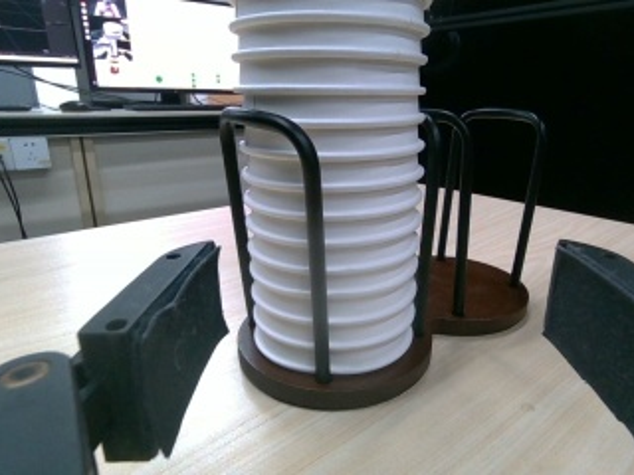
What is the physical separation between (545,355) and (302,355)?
0.454 feet

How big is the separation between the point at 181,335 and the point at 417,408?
147mm

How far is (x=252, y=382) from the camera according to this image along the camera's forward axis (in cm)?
21.4

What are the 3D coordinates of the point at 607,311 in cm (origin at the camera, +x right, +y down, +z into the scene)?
(5.4, 1.4, 7.6)

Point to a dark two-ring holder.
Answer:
(480,297)

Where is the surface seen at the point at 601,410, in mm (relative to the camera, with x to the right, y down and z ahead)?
(131, 80, 189)

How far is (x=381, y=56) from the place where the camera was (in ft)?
0.52

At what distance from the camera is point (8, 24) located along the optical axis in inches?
56.08

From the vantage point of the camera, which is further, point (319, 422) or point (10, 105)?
point (10, 105)

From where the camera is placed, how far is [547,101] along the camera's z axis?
723 millimetres

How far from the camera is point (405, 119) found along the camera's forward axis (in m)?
0.17

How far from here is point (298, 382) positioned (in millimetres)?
197

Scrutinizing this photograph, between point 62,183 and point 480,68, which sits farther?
point 62,183

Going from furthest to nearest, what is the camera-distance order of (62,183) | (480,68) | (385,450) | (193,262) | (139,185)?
(139,185)
(62,183)
(480,68)
(385,450)
(193,262)

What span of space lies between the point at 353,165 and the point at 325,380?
98mm

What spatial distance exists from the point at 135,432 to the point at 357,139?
12.8cm

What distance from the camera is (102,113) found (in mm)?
1264

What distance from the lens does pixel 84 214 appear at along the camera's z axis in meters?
1.40
